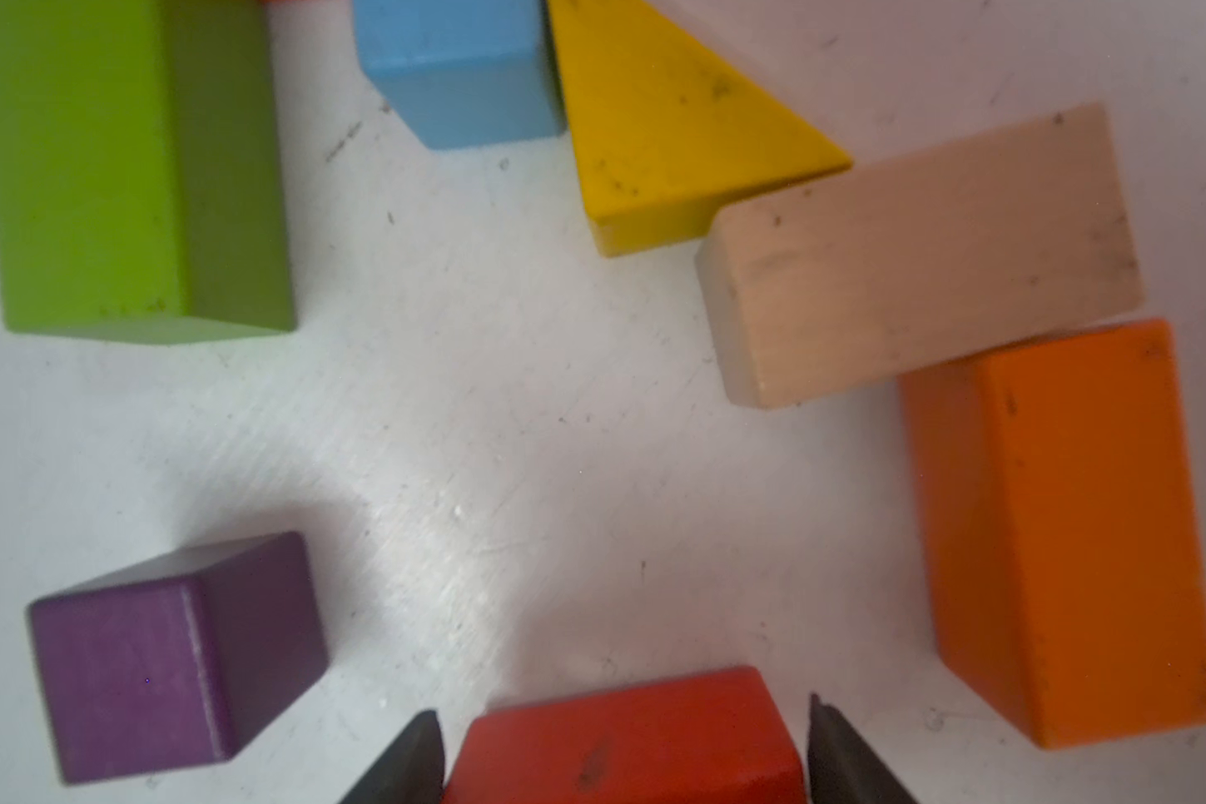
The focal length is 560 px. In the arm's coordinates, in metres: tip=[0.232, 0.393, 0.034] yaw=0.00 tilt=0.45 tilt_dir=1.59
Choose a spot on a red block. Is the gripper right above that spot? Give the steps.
Red block: at (619, 795)
Going straight down, the gripper lands at: (636, 740)
Offset right in the image ≈ -0.002 m
Offset up in the image ≈ 0.001 m
Image right, in the arm's axes = (cos(yaw), sin(yaw)) = (cos(0.00), sin(0.00)) = (1.000, 0.000)
Image up, in the arm's axes = (-sin(yaw), cos(yaw)) = (0.000, 1.000)
Move = offset right × image right + offset up × image up = -0.002 × (1.000, 0.000) + 0.001 × (0.000, 1.000) = (-0.002, 0.001) m
Target = tip + move = (0.232, 0.393) + (-0.002, 0.001) = (0.230, 0.394) m
Distance to move = √((-0.002)² + 0.001²) = 0.002 m
Lined up (within 0.02 m)? 0.002 < 0.02, so yes
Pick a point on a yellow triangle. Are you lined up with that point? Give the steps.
Yellow triangle: at (663, 96)
Going straight down, the gripper lands at: (636, 740)
Offset right in the image ≈ 0.004 m
Offset up in the image ≈ 0.098 m
Image right, in the arm's axes = (cos(yaw), sin(yaw)) = (cos(0.00), sin(0.00)) = (1.000, 0.000)
Image up, in the arm's axes = (-sin(yaw), cos(yaw)) = (0.000, 1.000)
Move = offset right × image right + offset up × image up = 0.004 × (1.000, 0.000) + 0.098 × (0.000, 1.000) = (0.004, 0.098) m
Target = tip + move = (0.232, 0.393) + (0.004, 0.098) = (0.236, 0.491) m
Distance to move = √(0.004² + 0.098²) = 0.098 m
Lined up (within 0.02 m)? 0.098 ≥ 0.02, so no
